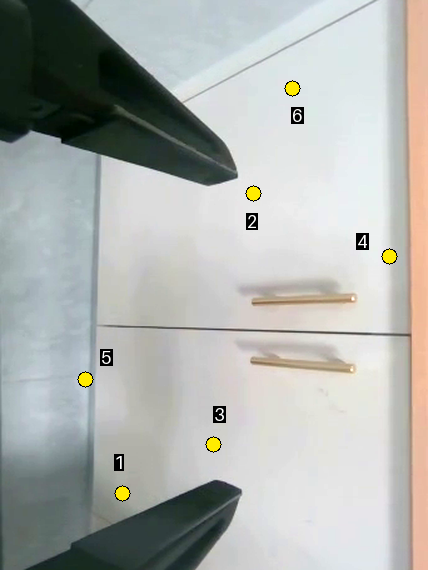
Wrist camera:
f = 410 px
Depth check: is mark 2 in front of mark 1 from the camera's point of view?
Yes
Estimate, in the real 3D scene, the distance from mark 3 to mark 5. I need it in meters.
0.46
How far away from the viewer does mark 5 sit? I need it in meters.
0.96
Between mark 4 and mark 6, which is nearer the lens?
mark 4
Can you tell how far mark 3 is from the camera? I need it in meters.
0.61
